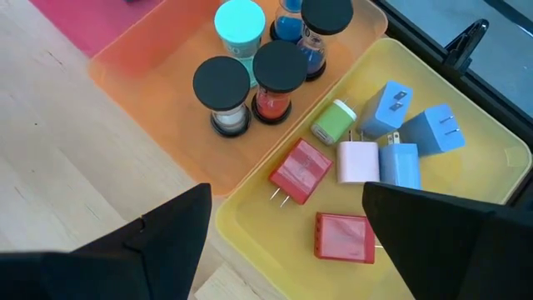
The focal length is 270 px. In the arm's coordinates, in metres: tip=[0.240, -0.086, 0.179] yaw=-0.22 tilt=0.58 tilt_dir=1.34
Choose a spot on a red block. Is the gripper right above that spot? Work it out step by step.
Red block: at (345, 237)
Going straight down, the gripper lands at: (272, 204)
Error right in the picture: about 0.071 m
Error up in the picture: about -0.032 m
Picture right, in the arm's axes = (cos(yaw), sin(yaw)) = (cos(-0.22), sin(-0.22)) = (0.976, -0.218)
Picture up, in the arm's axes = (-sin(yaw), cos(yaw)) = (0.218, 0.976)
Move = error right * picture right + error up * picture up = 0.071 * (0.976, -0.218) + (-0.032) * (0.218, 0.976) = (0.062, -0.047) m
Goal = tip + move = (0.240, -0.086) + (0.062, -0.047) = (0.302, -0.133) m
Distance to move = sqrt(0.062^2 + (-0.047)^2) = 0.078 m
Lined up (within 0.02 m)? 0.078 >= 0.02, so no
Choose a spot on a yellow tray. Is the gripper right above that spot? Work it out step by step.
Yellow tray: at (478, 172)
Going straight down, the gripper lands at: (272, 204)
Error right in the picture: about 0.243 m
Error up in the picture: about 0.038 m
Picture right, in the arm's axes = (cos(yaw), sin(yaw)) = (cos(-0.22), sin(-0.22)) = (0.976, -0.218)
Picture up, in the arm's axes = (-sin(yaw), cos(yaw)) = (0.218, 0.976)
Move = error right * picture right + error up * picture up = 0.243 * (0.976, -0.218) + 0.038 * (0.218, 0.976) = (0.245, -0.016) m
Goal = tip + move = (0.240, -0.086) + (0.245, -0.016) = (0.485, -0.102) m
Distance to move = sqrt(0.245^2 + (-0.016)^2) = 0.246 m
Lined up (within 0.02 m)? 0.246 >= 0.02, so no
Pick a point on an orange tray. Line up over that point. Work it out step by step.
Orange tray: at (143, 67)
Going straight down, the gripper lands at: (272, 204)
Error right in the picture: about -0.150 m
Error up in the picture: about 0.153 m
Picture right, in the arm's axes = (cos(yaw), sin(yaw)) = (cos(-0.22), sin(-0.22)) = (0.976, -0.218)
Picture up, in the arm's axes = (-sin(yaw), cos(yaw)) = (0.218, 0.976)
Move = error right * picture right + error up * picture up = -0.150 * (0.976, -0.218) + 0.153 * (0.218, 0.976) = (-0.113, 0.182) m
Goal = tip + move = (0.240, -0.086) + (-0.113, 0.182) = (0.127, 0.096) m
Distance to move = sqrt((-0.113)^2 + 0.182^2) = 0.214 m
Lined up before moving (within 0.02 m)? 0.214 >= 0.02, so no
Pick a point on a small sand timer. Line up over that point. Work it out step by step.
Small sand timer: at (221, 79)
Going straight down, the gripper lands at: (272, 204)
Error right in the picture: about -0.046 m
Error up in the picture: about 0.097 m
Picture right, in the arm's axes = (cos(yaw), sin(yaw)) = (cos(-0.22), sin(-0.22)) = (0.976, -0.218)
Picture up, in the arm's axes = (-sin(yaw), cos(yaw)) = (0.218, 0.976)
Move = error right * picture right + error up * picture up = -0.046 * (0.976, -0.218) + 0.097 * (0.218, 0.976) = (-0.024, 0.105) m
Goal = tip + move = (0.240, -0.086) + (-0.024, 0.105) = (0.216, 0.019) m
Distance to move = sqrt((-0.024)^2 + 0.105^2) = 0.108 m
Lined up before moving (within 0.02 m)? 0.108 >= 0.02, so no
